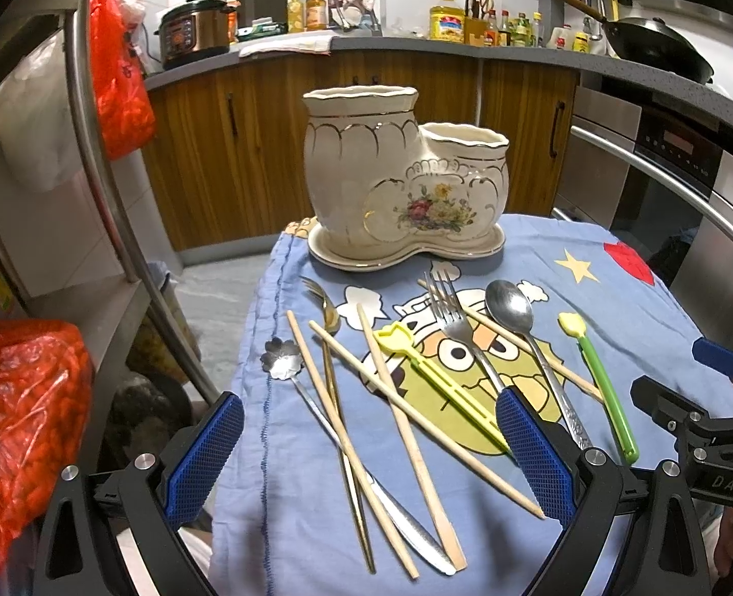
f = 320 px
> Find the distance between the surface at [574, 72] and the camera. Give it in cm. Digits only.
45.5
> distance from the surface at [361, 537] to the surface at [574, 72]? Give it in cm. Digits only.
85.6
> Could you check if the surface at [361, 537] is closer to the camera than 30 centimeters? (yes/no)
Yes
